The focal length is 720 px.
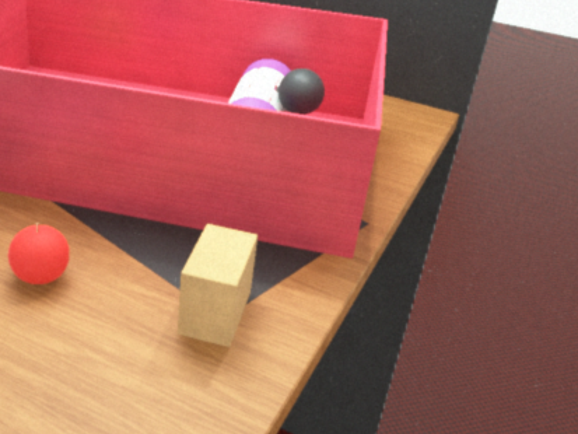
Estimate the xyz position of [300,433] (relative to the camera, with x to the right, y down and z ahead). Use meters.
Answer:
(0.023, 0.528, 1.804)

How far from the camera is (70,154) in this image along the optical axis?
2.770 feet

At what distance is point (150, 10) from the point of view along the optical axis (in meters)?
1.144

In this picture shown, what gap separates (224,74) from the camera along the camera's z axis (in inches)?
46.76

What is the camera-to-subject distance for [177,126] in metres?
0.806

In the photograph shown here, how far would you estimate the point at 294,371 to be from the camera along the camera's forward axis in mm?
699

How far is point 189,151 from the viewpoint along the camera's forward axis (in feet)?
2.694

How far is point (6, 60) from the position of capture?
3.711 feet

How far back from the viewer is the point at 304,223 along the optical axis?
2.794 ft

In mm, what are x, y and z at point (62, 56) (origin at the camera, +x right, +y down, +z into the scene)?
(-394, -279, 1206)
